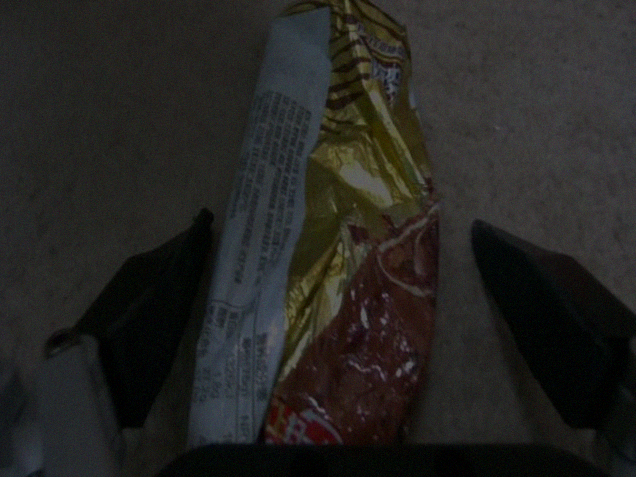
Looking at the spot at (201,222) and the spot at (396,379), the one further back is the spot at (201,222).
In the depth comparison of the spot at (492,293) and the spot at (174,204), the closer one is the spot at (492,293).
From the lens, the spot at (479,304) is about 11.3 cm away.
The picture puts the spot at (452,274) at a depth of 11.6 cm.
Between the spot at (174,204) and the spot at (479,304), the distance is 12.0 cm.
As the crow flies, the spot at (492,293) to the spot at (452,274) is 1.4 cm.
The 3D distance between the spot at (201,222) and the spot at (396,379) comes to 7.7 cm.
